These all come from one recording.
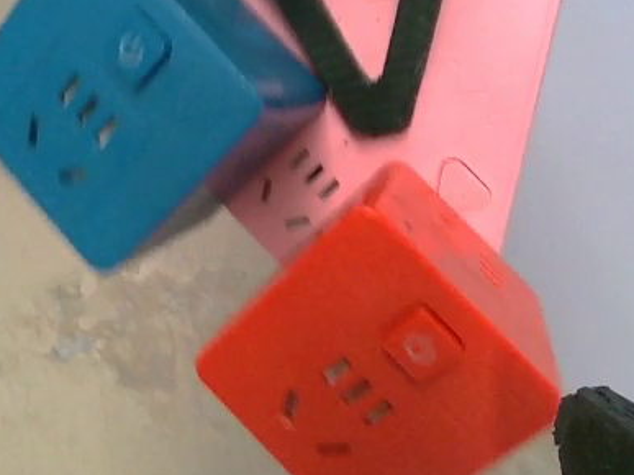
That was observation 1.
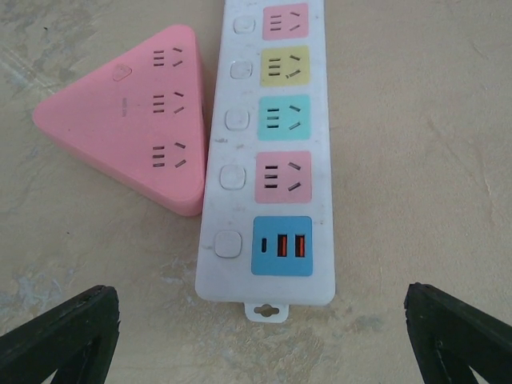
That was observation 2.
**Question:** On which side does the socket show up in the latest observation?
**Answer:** Left.

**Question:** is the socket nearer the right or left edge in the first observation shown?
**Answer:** Right.

